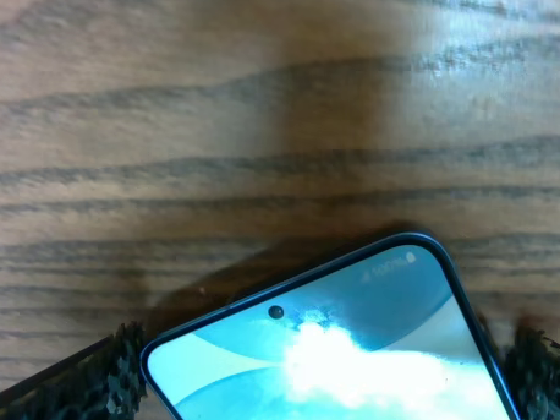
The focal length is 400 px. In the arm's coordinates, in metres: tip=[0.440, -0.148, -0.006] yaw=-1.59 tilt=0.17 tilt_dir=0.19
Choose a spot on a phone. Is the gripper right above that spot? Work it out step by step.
Phone: at (350, 352)
Where the gripper would land: (329, 354)
Offset right in the picture ~ 0.005 m
Offset up in the picture ~ 0.003 m
Picture right, in the arm's axes = (cos(yaw), sin(yaw)) = (cos(-1.59), sin(-1.59)) = (-0.019, -1.000)
Picture up, in the arm's axes = (-sin(yaw), cos(yaw)) = (1.000, -0.019)
Move = offset right * picture right + offset up * picture up = 0.005 * (-0.019, -1.000) + 0.003 * (1.000, -0.019) = (0.003, -0.005) m
New position = tip + move = (0.440, -0.148) + (0.003, -0.005) = (0.443, -0.153) m
Length of the move = sqrt(0.003**2 + (-0.005)**2) = 0.006 m
Lined up (within 0.02 m)? 0.006 < 0.02, so yes
